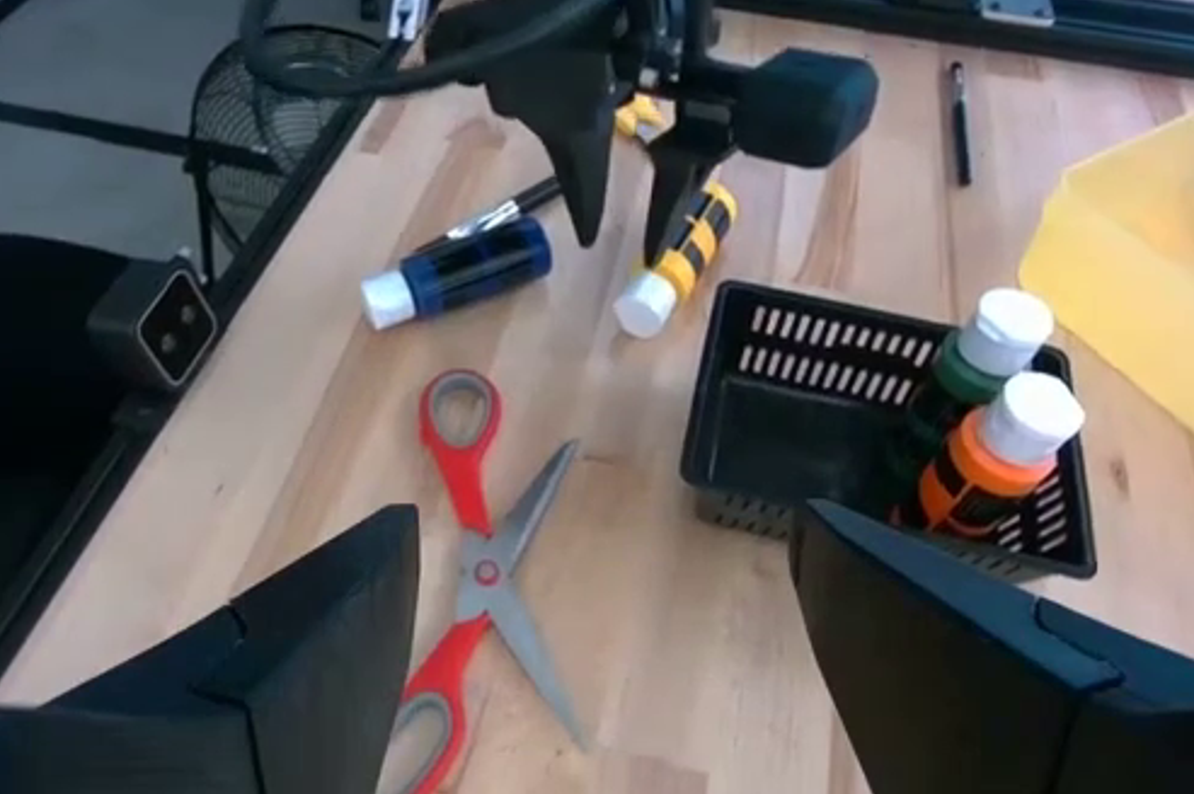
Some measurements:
If you edit the photo so the red scissors and the white cap @ 1030,419 trade places, would the red scissors then be on the left or right of the white cap @ 1030,419? right
Turn the picture a full 360 degrees. Is the white cap @ 1030,419 now to the left or right of the red scissors? right
If someone viewed this photo upside down, would the red scissors look higher than the white cap @ 1030,419 to them? yes
